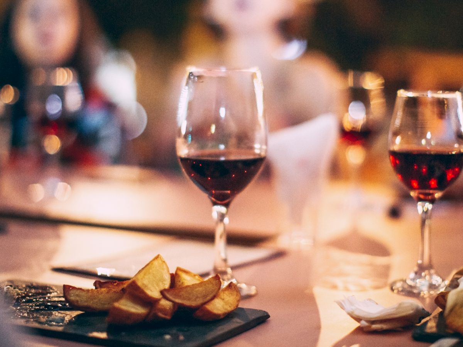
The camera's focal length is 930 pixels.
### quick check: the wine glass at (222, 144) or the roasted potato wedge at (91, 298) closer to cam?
The roasted potato wedge

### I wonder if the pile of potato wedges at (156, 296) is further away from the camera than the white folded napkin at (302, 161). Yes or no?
No

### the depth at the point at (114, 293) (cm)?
75.3 cm

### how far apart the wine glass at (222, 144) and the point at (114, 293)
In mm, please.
194 mm

